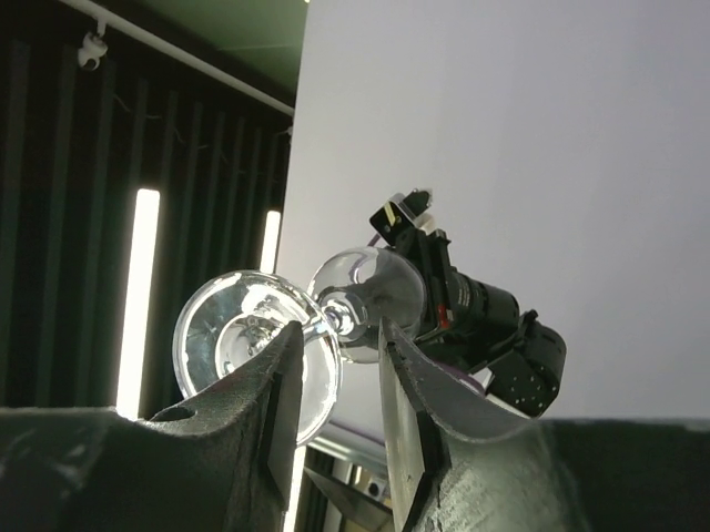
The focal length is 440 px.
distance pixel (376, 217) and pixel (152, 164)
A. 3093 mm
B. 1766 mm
B. 1766 mm
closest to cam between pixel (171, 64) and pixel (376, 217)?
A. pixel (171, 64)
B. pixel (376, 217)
B. pixel (376, 217)
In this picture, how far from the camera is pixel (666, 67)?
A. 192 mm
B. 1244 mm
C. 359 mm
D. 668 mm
D. 668 mm
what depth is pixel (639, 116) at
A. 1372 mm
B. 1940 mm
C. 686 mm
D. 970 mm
C. 686 mm
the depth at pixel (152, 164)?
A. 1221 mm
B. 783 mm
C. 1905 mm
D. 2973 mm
C. 1905 mm
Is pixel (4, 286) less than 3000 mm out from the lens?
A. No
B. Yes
B. Yes
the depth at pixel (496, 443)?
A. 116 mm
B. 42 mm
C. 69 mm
B. 42 mm
